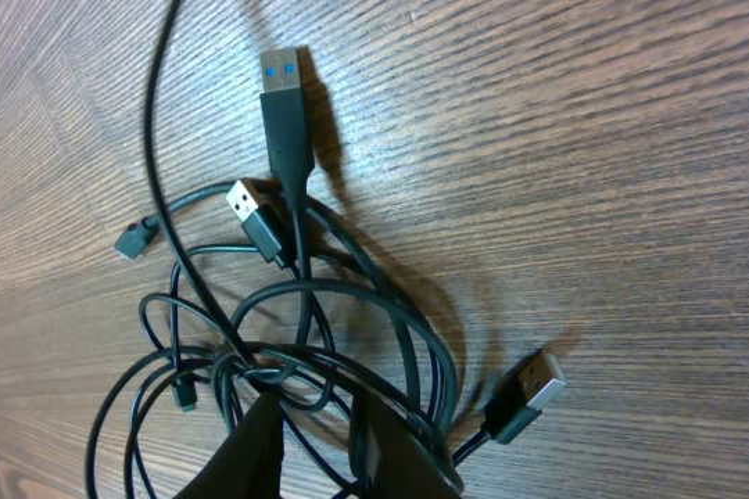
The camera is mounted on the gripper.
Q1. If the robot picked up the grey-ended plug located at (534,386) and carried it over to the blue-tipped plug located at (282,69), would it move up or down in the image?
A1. up

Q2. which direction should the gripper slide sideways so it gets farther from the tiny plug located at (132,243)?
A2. right

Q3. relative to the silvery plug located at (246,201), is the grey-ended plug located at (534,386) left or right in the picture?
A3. right

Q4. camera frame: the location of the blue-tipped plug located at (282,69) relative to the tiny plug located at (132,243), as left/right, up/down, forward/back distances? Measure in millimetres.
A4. right by 78, up by 53 and back by 74

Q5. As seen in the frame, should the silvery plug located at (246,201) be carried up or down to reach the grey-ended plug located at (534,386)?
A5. down

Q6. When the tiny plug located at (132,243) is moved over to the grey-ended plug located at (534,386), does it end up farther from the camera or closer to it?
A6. closer

